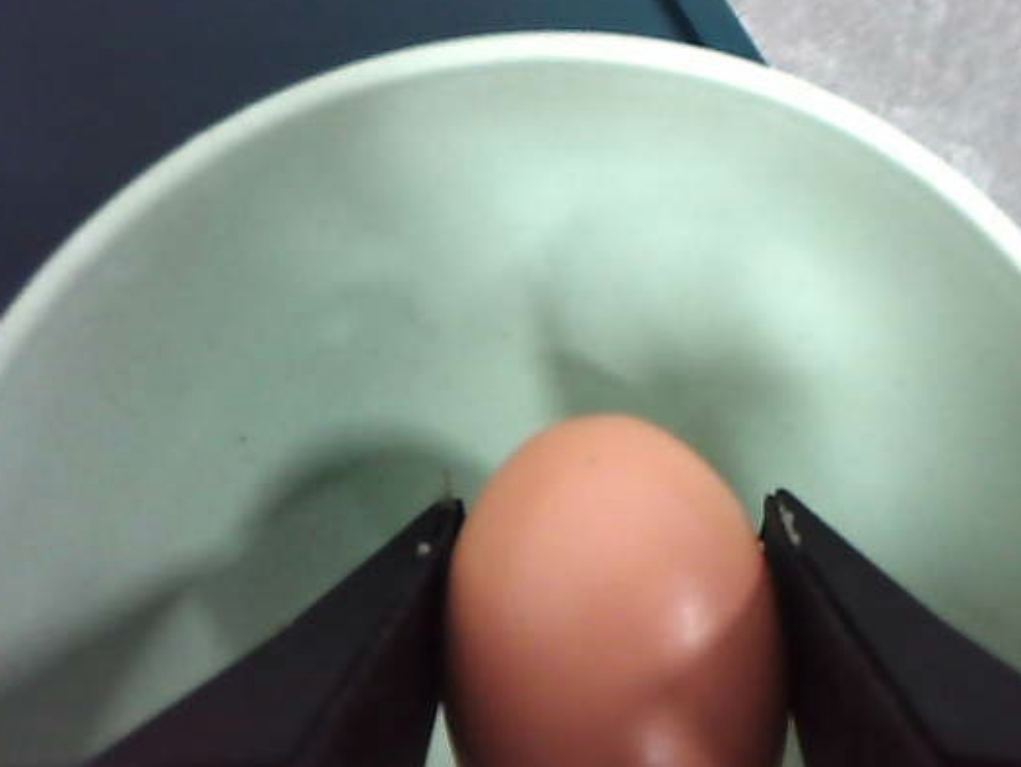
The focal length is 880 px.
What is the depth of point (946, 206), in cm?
11.4
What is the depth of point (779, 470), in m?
0.14
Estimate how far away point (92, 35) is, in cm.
15.5
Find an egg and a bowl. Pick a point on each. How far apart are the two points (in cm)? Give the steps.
Egg: pixel (616, 637), depth ≈ 9.5 cm
Bowl: pixel (451, 245), depth ≈ 12.5 cm
Offset in the image plane ≈ 5.0 cm
Depth offset = 12.5 - 9.5 = 3.0 cm
Total distance = √(offset in the image plane² + depth offset²) = √(5.0² + 3.0²) = 5.8 cm
